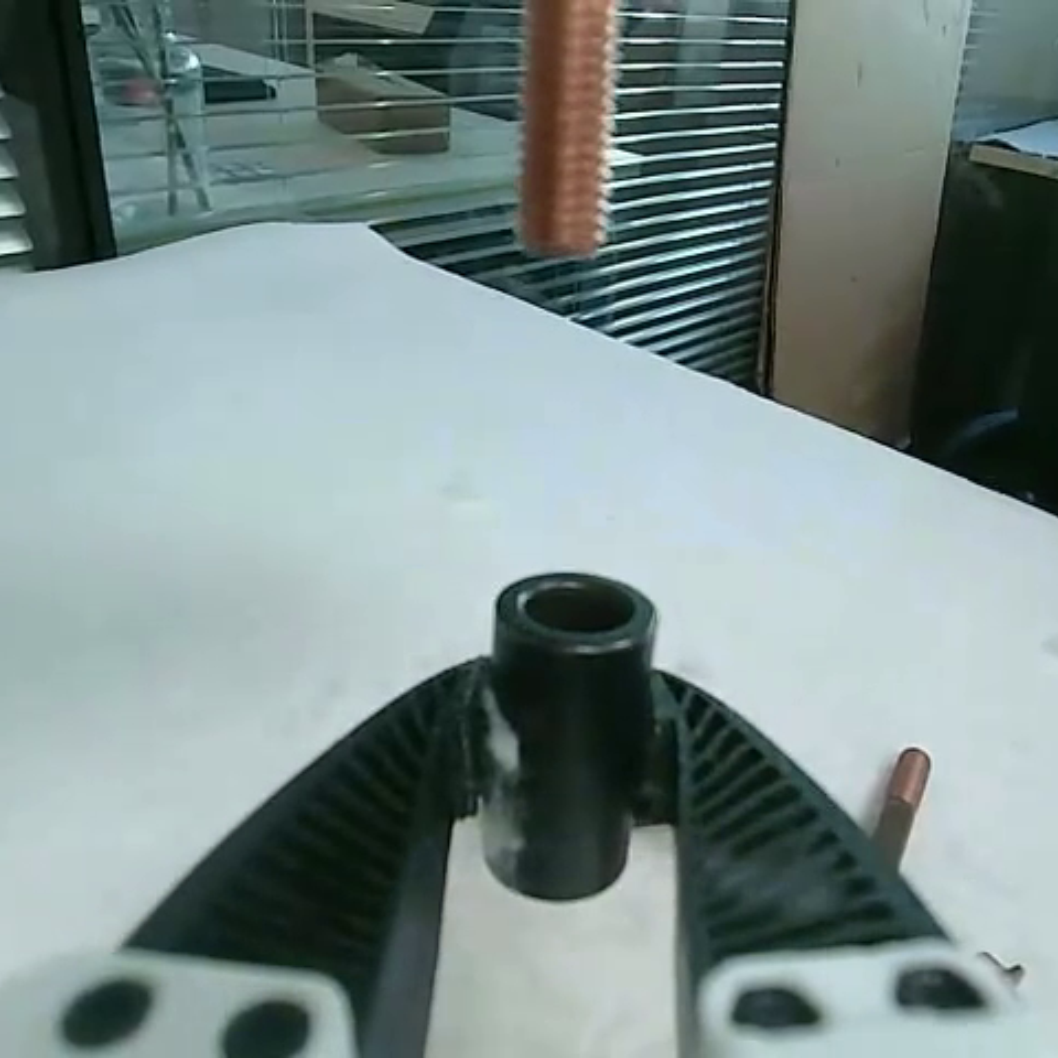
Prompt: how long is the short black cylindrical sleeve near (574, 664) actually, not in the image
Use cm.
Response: 4.3 centimeters

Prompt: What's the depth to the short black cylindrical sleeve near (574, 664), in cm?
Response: 11.9 centimeters

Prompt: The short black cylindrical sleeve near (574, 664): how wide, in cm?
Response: 2.1 centimeters

